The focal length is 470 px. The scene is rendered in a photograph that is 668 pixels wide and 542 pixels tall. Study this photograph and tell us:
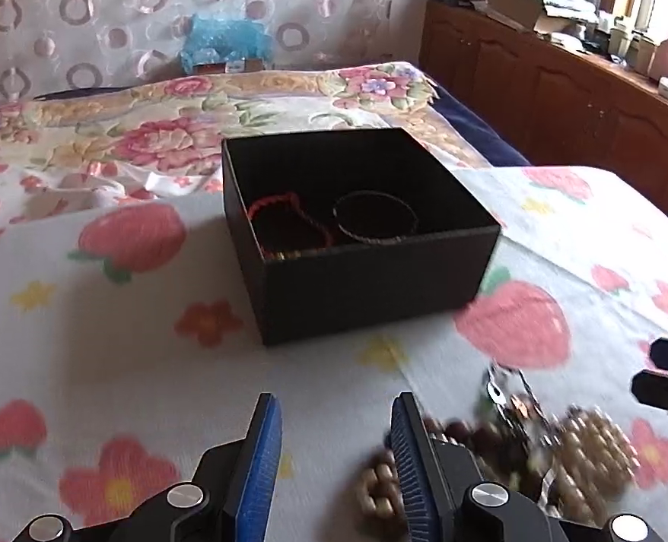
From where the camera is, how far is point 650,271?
1.039ft

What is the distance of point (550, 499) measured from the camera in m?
0.16

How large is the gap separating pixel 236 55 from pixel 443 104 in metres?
0.94

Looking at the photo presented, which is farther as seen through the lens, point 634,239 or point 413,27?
point 413,27

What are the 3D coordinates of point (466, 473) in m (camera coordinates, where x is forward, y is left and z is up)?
(0.084, -0.026, -0.040)

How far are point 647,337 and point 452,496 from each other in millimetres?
260

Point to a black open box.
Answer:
(362, 238)

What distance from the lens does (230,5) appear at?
1.76m

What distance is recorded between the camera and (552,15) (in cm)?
139.8

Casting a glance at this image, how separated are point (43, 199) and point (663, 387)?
0.92m

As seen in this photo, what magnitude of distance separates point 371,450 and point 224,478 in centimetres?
12.0

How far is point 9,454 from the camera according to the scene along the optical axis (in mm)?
165

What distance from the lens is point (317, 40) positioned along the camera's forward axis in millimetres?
1950

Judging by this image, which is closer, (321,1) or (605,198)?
(605,198)

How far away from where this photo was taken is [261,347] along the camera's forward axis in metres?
0.23

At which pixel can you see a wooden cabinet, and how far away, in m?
(644,131), 1.144 m

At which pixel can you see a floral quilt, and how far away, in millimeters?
(187, 124), 1081 millimeters

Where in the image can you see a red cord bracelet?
(282,219)

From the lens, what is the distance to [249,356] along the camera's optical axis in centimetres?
22.6

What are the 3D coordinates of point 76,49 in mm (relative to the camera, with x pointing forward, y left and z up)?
(1589, 1076, 942)

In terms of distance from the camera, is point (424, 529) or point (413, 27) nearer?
point (424, 529)
